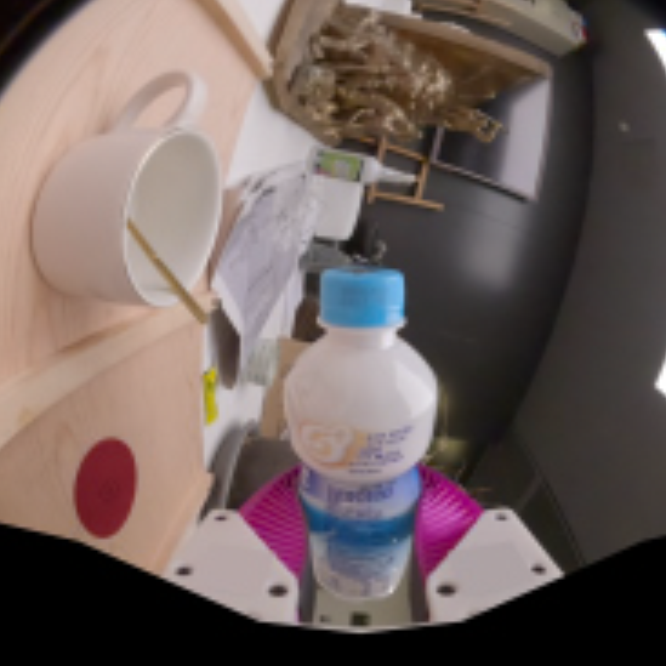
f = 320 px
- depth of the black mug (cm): No black mug in this image.
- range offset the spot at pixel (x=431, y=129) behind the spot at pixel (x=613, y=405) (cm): 54.4
